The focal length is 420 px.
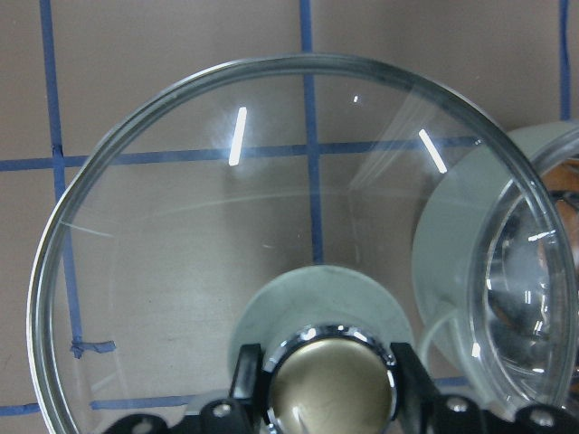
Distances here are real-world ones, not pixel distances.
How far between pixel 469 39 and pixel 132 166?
0.34 metres

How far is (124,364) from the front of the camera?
1.338 ft

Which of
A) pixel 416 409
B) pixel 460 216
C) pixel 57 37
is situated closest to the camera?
pixel 416 409

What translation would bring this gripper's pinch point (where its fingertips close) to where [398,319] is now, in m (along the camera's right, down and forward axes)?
(0.029, -0.018, 0.002)

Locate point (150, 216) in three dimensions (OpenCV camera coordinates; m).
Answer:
(-0.136, 0.000, 0.398)

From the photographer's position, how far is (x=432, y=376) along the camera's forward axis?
1.368 ft

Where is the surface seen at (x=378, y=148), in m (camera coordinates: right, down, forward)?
(0.081, -0.064, 0.398)

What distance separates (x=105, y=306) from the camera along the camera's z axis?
0.40 metres

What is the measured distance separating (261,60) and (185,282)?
0.28 metres

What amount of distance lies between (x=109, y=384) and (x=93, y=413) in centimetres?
3.4

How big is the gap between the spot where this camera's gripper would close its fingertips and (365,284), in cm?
3.6

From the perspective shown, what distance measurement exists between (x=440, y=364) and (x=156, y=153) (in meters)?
0.34

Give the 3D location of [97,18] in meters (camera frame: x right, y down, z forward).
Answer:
(-0.180, -0.182, 0.383)

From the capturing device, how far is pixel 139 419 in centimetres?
10.4

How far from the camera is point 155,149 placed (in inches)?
15.47

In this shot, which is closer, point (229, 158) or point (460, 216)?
point (460, 216)

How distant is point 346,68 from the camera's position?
7.02 inches

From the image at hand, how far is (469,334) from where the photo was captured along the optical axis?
0.28m

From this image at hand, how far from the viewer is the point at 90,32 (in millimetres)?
384

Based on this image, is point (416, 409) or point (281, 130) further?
point (281, 130)

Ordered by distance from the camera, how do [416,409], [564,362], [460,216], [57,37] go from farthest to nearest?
[57,37] → [460,216] → [564,362] → [416,409]

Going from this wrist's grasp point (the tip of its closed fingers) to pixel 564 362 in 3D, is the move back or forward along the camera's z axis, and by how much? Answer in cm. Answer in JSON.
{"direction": "forward", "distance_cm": 3.3}

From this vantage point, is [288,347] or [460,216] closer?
[288,347]

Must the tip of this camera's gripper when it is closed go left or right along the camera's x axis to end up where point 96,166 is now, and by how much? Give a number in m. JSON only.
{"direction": "left", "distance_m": 0.095}

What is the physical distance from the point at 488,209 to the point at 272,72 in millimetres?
177

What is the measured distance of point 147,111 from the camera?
0.18m

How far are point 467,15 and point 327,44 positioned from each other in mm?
134
